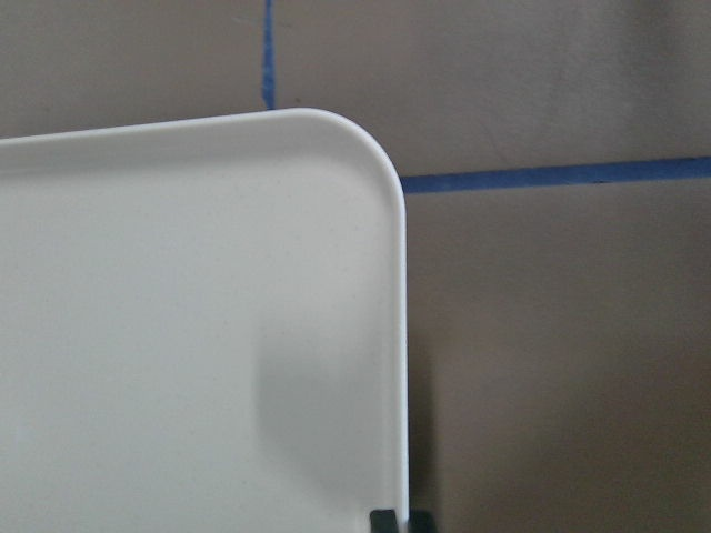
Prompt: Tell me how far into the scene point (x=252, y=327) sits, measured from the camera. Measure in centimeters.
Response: 20.0 centimeters

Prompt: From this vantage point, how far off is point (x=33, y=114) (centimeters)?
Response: 40.3 centimeters

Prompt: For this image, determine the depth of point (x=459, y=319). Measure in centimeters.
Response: 28.0 centimeters

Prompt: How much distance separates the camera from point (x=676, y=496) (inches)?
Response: 9.5 inches

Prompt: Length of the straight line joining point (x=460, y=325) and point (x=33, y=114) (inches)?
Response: 14.4 inches

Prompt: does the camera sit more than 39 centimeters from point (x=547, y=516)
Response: no

